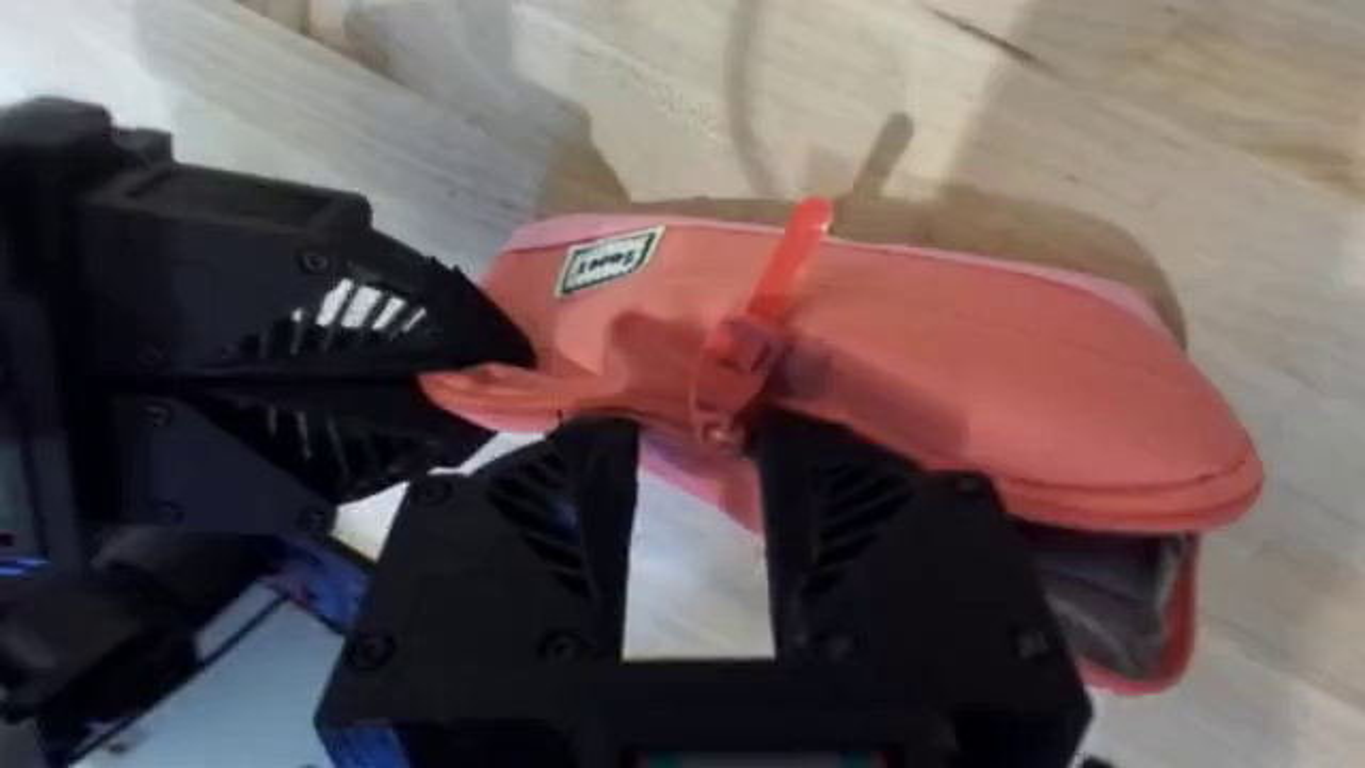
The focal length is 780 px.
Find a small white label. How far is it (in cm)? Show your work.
Location: (604, 259)
Opposite edges: (561, 273), (660, 240)
Size in pixels = √((660 - 561)² + (273 - 240)²) = 104 px
Physical size ≈ 3.3 cm
Depth = focal length · physical size / size in pixels = 780 · 3.3 / 104 = 24.8 cm
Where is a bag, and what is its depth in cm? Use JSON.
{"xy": [1003, 365], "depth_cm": 19.8}
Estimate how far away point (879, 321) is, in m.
0.206
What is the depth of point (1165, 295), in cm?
21.7
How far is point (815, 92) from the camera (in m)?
0.224
